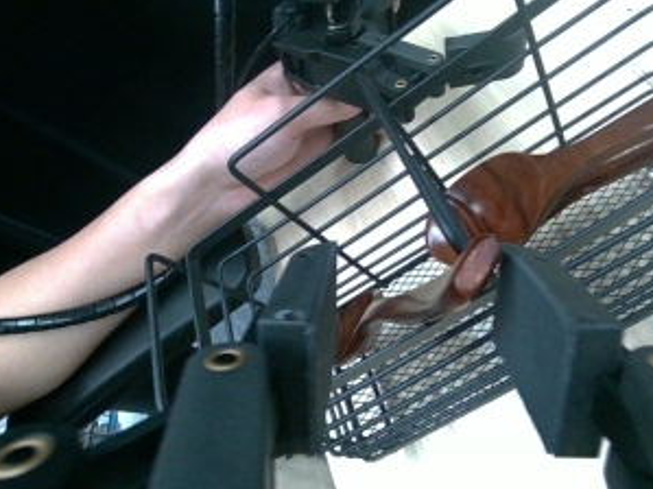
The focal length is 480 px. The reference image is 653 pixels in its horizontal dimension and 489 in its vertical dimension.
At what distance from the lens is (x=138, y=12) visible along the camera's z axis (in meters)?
0.956

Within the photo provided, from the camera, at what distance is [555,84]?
0.919ft

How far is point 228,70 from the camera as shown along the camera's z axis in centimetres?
29.0

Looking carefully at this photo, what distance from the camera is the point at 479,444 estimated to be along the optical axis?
8.89 inches

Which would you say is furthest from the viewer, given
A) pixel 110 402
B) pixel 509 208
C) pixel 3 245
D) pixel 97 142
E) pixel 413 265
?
pixel 97 142

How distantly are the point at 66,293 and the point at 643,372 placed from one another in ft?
1.082

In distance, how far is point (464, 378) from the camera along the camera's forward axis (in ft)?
0.785

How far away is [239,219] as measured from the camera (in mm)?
185

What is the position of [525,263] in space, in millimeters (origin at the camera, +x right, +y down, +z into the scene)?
(37, 3, 86)

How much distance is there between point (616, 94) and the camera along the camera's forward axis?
0.804 feet

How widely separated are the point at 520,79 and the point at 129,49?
0.935 m

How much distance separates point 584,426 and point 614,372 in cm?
1.0

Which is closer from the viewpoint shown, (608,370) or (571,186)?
(608,370)

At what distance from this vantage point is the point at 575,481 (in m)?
0.197

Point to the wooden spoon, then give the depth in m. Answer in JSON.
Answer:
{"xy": [518, 188], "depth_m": 0.167}

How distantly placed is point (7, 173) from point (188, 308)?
3.197 ft

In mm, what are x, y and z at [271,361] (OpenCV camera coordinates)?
(-8, 18, 74)

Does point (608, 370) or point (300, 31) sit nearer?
point (608, 370)
